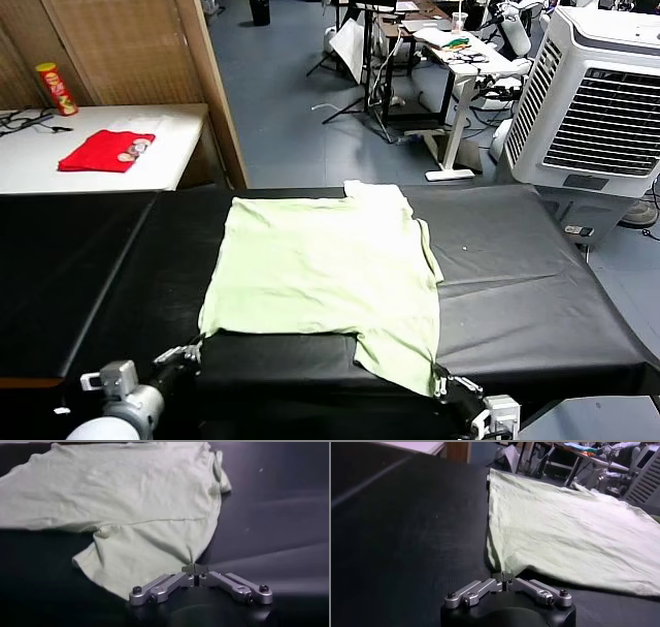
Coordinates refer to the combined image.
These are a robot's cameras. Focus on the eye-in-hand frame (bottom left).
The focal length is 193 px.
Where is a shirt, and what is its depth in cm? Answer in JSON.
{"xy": [132, 494], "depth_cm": 39.5}
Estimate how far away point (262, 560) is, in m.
0.259
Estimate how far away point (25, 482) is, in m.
0.466
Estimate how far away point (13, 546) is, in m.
0.307
